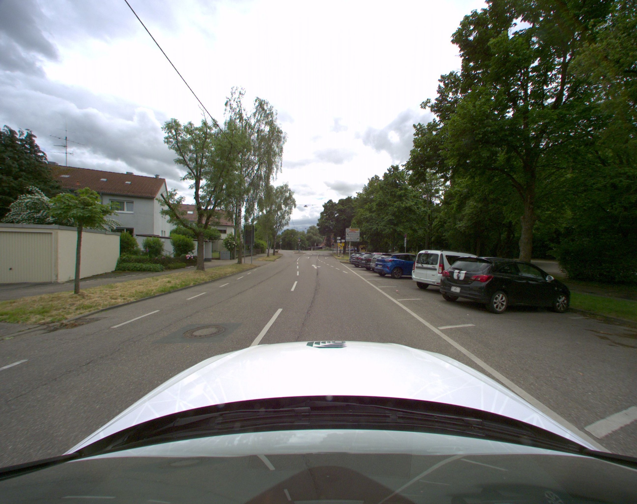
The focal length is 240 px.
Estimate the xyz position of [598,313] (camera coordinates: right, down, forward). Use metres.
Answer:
(7.75, 1.75, 6.71)

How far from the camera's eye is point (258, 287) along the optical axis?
419 inches

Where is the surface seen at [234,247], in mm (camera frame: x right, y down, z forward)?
(-11978, -459, 32412)

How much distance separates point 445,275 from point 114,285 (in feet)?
41.1

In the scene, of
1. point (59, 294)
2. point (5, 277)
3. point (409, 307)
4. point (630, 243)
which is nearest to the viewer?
point (409, 307)

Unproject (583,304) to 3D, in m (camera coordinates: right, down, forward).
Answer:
(8.11, 1.65, 7.43)

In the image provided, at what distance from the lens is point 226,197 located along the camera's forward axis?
1489cm

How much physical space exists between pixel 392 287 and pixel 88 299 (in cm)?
1039

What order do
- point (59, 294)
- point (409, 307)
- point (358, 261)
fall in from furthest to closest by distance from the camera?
point (358, 261) > point (59, 294) > point (409, 307)

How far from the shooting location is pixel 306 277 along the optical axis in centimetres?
1406

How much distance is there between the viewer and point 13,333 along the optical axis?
4946mm

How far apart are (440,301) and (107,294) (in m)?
10.7

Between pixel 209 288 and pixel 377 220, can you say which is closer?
pixel 209 288

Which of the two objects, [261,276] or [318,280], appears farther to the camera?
[261,276]

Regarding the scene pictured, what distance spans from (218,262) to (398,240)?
20335 millimetres

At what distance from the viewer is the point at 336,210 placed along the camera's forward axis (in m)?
55.0

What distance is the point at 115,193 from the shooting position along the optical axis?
2369 centimetres

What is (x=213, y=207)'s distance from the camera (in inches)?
615

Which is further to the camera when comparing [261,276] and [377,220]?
[377,220]

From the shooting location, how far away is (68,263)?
36.0ft

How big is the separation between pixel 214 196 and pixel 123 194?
54.4ft

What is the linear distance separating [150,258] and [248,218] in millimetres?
8671

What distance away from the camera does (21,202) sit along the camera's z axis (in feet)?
54.6
